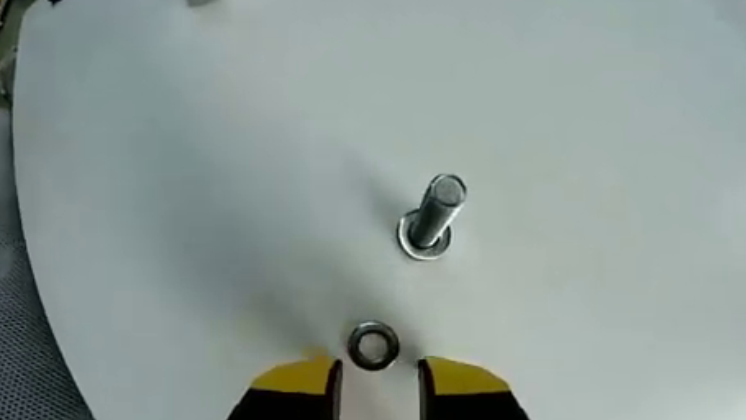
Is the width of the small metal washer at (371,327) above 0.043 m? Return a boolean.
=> false
